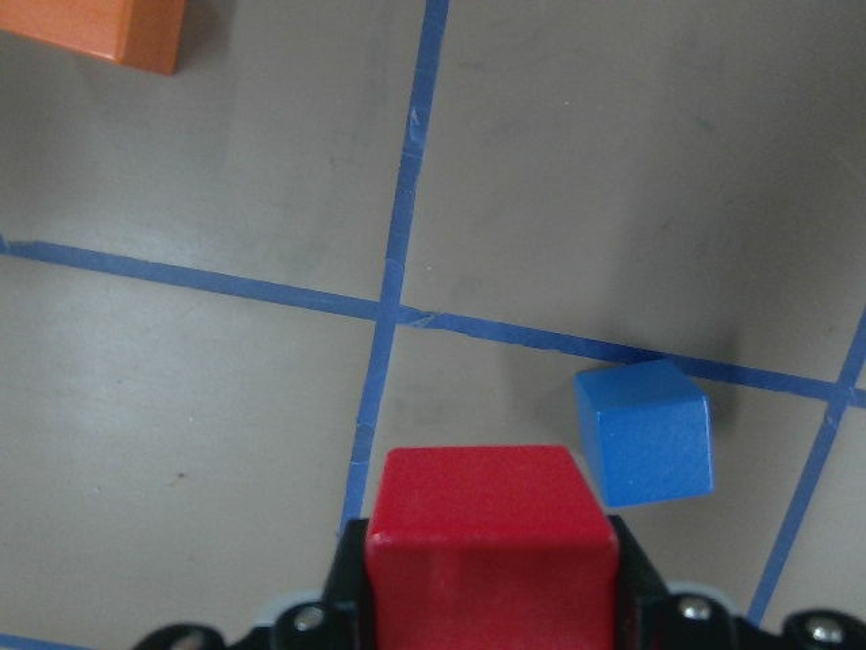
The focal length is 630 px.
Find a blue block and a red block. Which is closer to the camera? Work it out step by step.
Blue block: pixel (644, 413), depth ~ 27.3 cm
Red block: pixel (494, 551), depth ~ 12.3 cm
Comparison: 12.3 < 27.3
Closer: red block
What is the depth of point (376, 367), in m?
0.32
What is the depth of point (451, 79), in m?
0.28
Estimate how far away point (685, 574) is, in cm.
35.3
